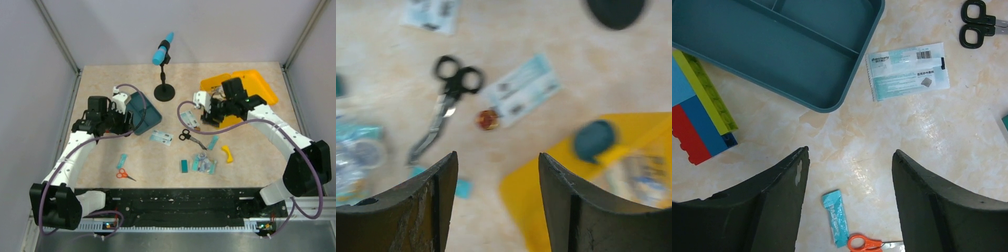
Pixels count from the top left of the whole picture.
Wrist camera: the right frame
Determine the axial distance between the fingertips and the teal sachet @ [836, 218]. Answer: 0.014 m
Would you need to slide right to line up with the toy brick block @ [692, 113]? Reply YES or NO. Answer: NO
Distance the end effector must still advance to draw even with the white packet @ [908, 71]? Answer: 0.157 m
How far ahead, along the approach direction, is the toy brick block @ [692, 113] from the gripper fingers? Answer: 0.078 m
Does the teal sachet @ [836, 218] appear on the left or right relative to the tool tip? Answer: left
how much to nudge the hand left or right for the white packet @ [908, 71] Answer: 0.076 m right
